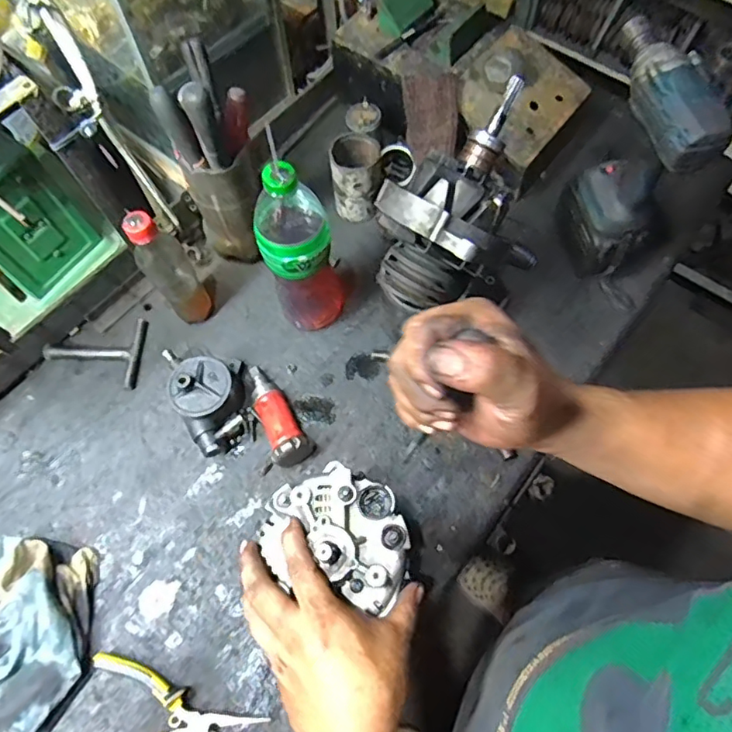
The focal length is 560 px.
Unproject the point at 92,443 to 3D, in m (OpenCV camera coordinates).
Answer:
(-0.341, 0.096, 0.710)

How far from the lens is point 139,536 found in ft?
2.188

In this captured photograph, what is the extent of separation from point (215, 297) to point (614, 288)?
1.798 feet

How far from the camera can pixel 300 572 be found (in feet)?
1.443

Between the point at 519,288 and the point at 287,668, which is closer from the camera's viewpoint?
the point at 287,668

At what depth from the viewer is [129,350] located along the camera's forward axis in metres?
0.747

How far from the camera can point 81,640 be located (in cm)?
61.0

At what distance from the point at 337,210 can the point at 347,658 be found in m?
0.599

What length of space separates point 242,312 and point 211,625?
15.24 inches

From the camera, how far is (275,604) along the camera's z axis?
0.435 m

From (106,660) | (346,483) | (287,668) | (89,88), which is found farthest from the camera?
(106,660)

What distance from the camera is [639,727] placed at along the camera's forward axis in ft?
0.877

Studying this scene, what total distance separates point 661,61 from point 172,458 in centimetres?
68.4

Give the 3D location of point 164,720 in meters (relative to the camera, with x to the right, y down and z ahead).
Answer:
(-0.216, 0.380, 0.607)

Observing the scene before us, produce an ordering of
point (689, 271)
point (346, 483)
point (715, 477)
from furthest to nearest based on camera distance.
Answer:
point (689, 271) → point (346, 483) → point (715, 477)

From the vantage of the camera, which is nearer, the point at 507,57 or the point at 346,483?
the point at 346,483

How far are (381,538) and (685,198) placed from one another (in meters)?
1.377

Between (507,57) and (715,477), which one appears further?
(507,57)

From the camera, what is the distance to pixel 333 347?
752mm

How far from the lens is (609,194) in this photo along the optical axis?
670 millimetres

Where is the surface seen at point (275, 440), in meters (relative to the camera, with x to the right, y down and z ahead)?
(-0.107, 0.089, 0.670)

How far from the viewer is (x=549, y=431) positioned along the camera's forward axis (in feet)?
1.197

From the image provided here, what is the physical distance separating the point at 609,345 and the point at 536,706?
0.508 meters
